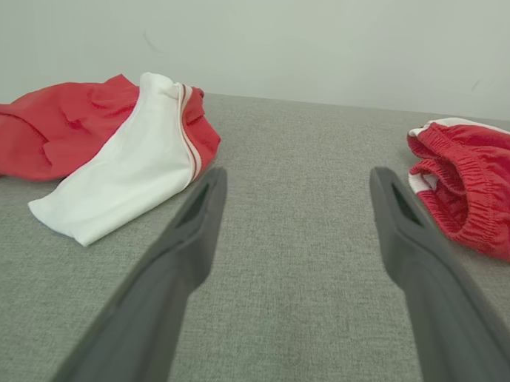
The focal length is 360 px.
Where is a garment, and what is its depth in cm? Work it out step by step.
Location: (157, 153)
Edge pixels: (72, 236), (201, 91)
Size in the image = sqrt((201 - 72)^2 + (236 - 91)^2) = 194 px
Real size: about 13.4 cm
Depth = focal length * real size / size in the image = 360 * 13.4 / 194 = 24.9 cm
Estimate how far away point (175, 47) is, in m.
0.594
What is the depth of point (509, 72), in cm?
60.8
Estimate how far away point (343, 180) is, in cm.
29.0
